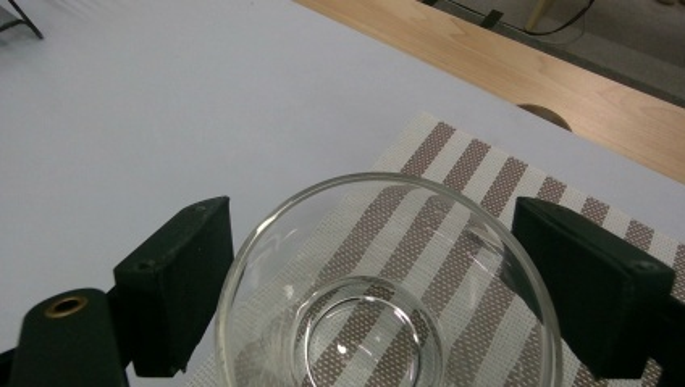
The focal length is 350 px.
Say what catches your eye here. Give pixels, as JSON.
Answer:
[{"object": "clear glass", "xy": [356, 339]}]

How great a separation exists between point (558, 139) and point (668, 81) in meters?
1.218

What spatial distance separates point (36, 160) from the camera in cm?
20.1

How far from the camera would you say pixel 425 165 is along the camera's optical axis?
7.83 inches

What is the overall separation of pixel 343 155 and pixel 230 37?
5.39 inches

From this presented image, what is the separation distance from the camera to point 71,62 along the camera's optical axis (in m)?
0.245

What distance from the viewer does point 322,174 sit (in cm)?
19.7

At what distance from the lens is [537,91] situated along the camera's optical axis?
0.257m

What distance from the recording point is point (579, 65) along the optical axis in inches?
42.21

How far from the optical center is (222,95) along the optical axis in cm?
22.8

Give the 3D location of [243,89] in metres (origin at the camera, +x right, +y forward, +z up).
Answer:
(-0.065, 0.231, 0.068)

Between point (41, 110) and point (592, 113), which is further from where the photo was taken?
point (592, 113)

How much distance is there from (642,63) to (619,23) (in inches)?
7.68

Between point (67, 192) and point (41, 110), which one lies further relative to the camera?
point (41, 110)

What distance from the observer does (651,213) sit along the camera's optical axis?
0.184 m

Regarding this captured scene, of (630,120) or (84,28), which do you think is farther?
(84,28)

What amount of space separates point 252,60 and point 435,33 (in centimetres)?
15.4

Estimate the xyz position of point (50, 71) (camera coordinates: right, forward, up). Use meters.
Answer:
(-0.200, 0.240, 0.084)
